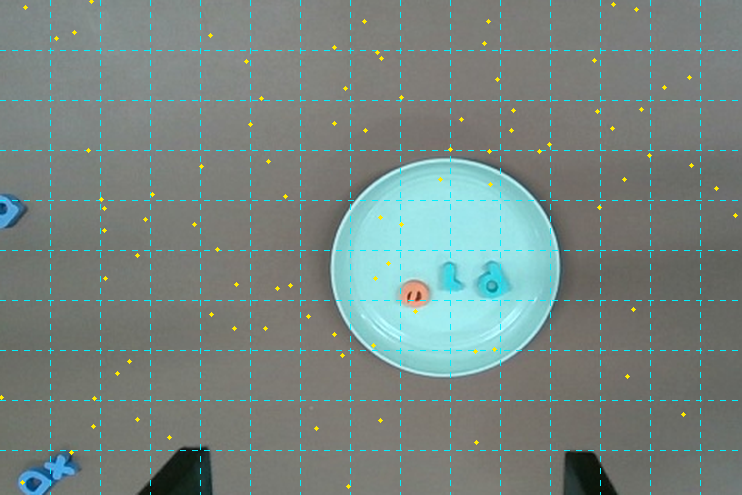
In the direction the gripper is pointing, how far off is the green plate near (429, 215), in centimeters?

37 centimetres.

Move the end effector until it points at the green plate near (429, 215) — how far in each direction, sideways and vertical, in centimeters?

Right: 1 centimetre; up: 4 centimetres.

